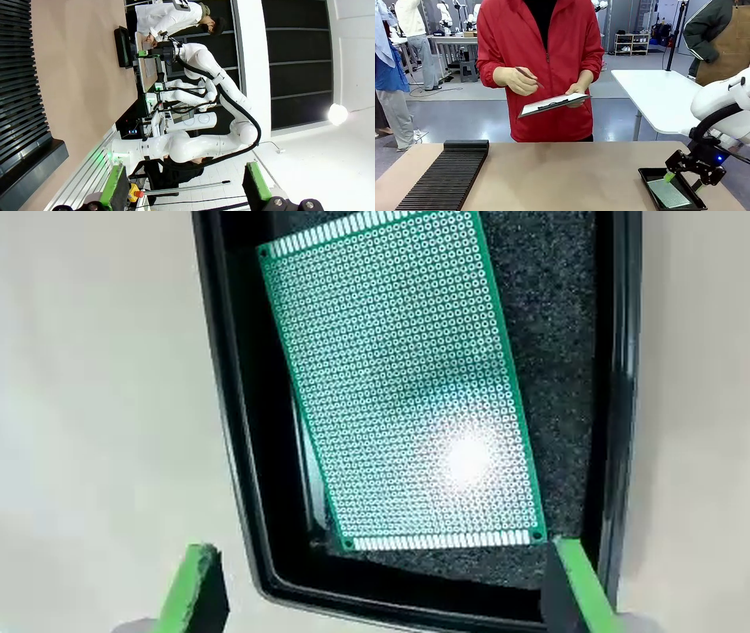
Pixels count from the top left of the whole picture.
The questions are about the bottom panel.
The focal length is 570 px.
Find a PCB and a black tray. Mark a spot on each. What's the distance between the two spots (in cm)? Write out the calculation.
PCB: at (403, 373), depth ≈ 18.9 cm
Black tray: at (217, 321), depth ≈ 18.7 cm
Offset in the image plane ≈ 6.5 cm
Depth offset = 18.9 − 18.7 = 0.2 cm
Total distance = √(offset in the image plane² + depth offset²) = √(6.5² + 0.2²) = 6.5 cm
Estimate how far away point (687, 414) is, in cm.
16.4
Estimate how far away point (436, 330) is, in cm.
18.0
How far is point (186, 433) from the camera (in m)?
0.246
